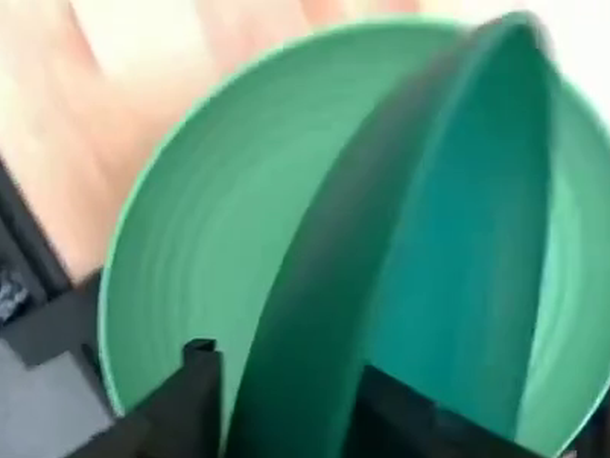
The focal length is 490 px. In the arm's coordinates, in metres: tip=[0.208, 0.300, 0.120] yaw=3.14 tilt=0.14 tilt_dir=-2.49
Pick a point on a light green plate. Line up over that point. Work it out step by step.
Light green plate: at (189, 229)
Where the gripper would land: (280, 360)
Offset right in the image ≈ -0.017 m
Offset up in the image ≈ 0.008 m
Image right, in the arm's axes = (cos(yaw), sin(yaw)) = (cos(3.14), sin(3.14)) = (-1.000, 0.002)
Image up, in the arm's axes = (-sin(yaw), cos(yaw)) = (-0.002, -1.000)
Move = offset right * image right + offset up * image up = -0.017 * (-1.000, 0.002) + 0.008 * (-0.002, -1.000) = (0.017, -0.008) m
Target = tip + move = (0.208, 0.300) + (0.017, -0.008) = (0.225, 0.292) m
Length of the move = sqrt(0.017^2 + (-0.008)^2) = 0.019 m
Lined up before the move (within 0.02 m)? 0.019 < 0.02, so yes
